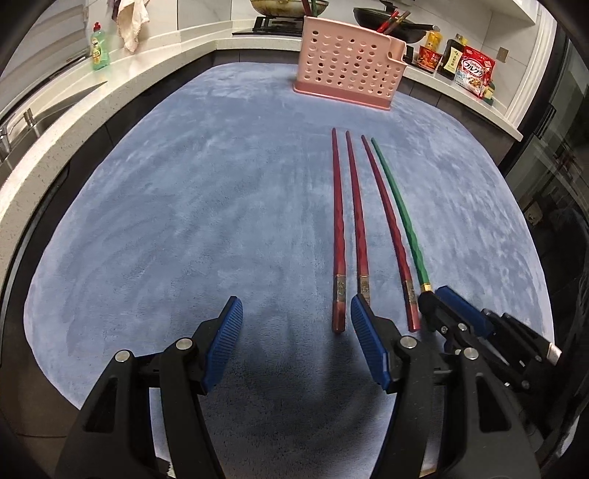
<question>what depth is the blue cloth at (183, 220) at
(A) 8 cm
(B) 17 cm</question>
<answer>B</answer>
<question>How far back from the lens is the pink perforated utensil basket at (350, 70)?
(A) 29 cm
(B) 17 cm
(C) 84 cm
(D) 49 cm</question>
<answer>A</answer>
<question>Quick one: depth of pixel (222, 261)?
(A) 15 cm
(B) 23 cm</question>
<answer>A</answer>
